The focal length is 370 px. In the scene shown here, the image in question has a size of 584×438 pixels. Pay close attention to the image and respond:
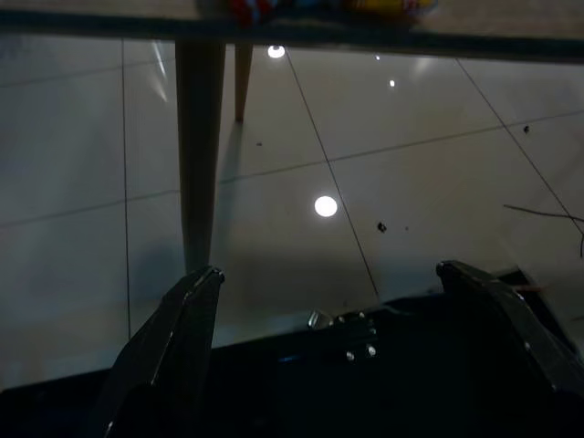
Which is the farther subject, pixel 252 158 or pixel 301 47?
pixel 252 158

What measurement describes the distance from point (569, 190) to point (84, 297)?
4.153 ft

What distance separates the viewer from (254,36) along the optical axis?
0.615ft

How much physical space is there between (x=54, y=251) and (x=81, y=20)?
2.772 ft

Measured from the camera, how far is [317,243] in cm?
92.4

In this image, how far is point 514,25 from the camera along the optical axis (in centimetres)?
19.4

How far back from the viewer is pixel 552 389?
0.212ft

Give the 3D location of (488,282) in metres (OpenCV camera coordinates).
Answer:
(0.047, 0.015, 0.091)

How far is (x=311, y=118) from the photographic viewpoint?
1103mm

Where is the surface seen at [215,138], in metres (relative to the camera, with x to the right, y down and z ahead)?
(-0.088, -0.090, 0.411)

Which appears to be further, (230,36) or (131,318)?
(131,318)

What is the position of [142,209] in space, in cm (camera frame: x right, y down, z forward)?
(-38.3, -2.7, 93.7)

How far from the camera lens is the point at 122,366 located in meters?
0.072

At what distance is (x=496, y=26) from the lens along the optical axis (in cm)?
19.2

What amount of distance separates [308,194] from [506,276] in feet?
1.721

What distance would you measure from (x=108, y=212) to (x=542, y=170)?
1.175 m

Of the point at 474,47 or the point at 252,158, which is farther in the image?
the point at 252,158

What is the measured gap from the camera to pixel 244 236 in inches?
36.26

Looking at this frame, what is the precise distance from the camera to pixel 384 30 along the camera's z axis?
0.182 meters

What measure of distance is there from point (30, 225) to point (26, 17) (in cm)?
88.0

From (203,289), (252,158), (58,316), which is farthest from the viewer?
(252,158)

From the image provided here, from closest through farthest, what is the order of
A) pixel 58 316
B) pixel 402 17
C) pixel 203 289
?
pixel 203 289 → pixel 402 17 → pixel 58 316

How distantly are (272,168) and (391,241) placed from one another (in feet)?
1.208
